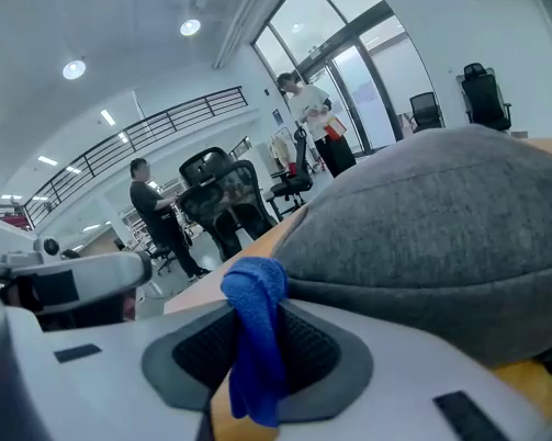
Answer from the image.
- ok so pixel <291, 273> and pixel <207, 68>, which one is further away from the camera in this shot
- Pixel <207, 68>.
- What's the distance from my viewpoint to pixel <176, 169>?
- It's roughly 5.07 m from the lens.
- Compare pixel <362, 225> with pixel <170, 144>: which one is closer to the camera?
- Pixel <362, 225> is closer to the camera.
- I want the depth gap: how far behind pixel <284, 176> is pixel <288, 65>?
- It's 1.54 m farther away.
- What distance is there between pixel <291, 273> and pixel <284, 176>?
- Somewhere around 2.01 m.
